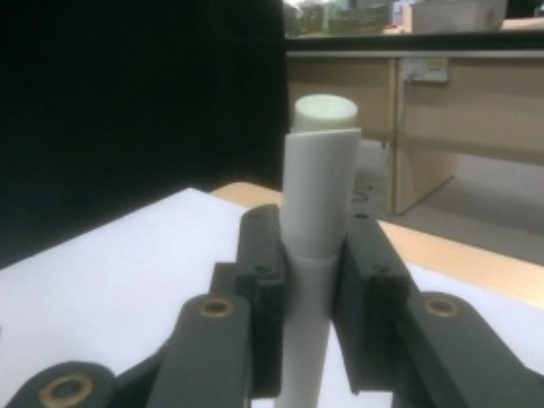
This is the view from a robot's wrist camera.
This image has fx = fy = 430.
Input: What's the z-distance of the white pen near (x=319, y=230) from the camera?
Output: 0.08 m.
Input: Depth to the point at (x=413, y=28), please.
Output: 1.48 m.
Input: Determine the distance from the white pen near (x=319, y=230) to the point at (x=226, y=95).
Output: 1.41 m.
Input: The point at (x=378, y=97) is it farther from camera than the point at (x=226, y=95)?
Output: Yes.
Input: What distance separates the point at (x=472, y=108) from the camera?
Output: 1.54 m.
